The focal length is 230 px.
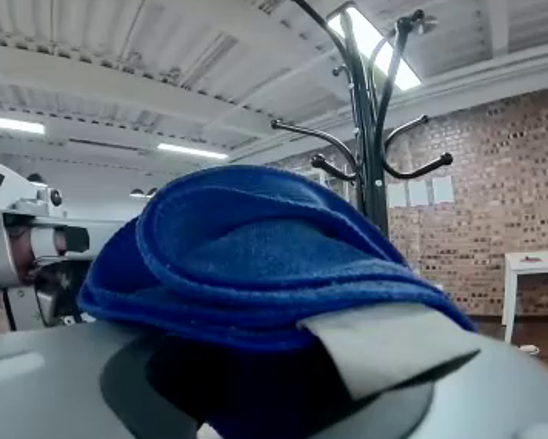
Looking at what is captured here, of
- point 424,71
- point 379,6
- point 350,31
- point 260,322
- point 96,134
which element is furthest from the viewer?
point 96,134

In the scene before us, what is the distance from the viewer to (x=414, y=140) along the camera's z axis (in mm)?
2227

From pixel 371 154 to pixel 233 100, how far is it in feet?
9.66

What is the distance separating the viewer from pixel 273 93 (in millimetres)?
2644

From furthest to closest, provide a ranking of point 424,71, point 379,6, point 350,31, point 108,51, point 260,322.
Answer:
point 424,71, point 108,51, point 379,6, point 350,31, point 260,322

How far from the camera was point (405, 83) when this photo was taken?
1.50m

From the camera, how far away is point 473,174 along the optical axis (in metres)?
1.82

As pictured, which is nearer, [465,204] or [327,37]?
[327,37]

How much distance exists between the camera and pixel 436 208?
2.12m

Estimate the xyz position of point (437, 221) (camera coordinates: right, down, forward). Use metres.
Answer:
(1.680, 0.062, 2.119)

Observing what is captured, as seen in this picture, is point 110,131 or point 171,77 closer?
point 171,77

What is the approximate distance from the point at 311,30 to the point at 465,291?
2.84 metres

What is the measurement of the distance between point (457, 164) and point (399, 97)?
35.58 inches

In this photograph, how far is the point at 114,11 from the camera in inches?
44.66

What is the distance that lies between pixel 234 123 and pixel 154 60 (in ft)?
4.35

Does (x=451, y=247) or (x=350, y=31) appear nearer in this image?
(x=350, y=31)

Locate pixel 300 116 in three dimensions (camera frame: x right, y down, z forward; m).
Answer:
(0.421, -1.588, 3.347)

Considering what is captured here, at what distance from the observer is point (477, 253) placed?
183.9 cm

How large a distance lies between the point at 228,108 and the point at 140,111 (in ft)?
4.57

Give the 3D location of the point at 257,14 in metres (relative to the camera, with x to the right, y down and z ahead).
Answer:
(-0.124, -1.489, 1.310)

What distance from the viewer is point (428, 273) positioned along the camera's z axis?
86.65 inches

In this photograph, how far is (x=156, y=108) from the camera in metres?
2.26

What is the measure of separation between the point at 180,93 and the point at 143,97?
0.45 meters
